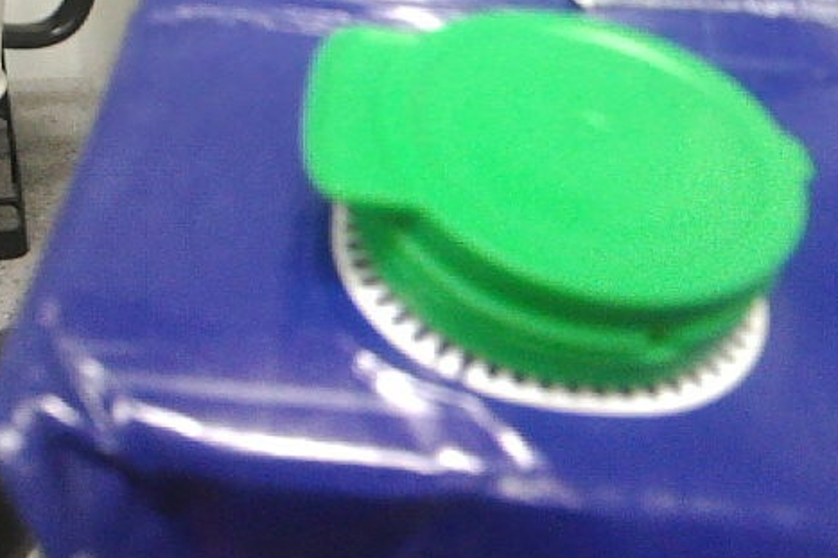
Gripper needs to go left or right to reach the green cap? Right, as far as I can tell.
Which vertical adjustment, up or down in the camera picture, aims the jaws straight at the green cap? Up, in the camera frame.
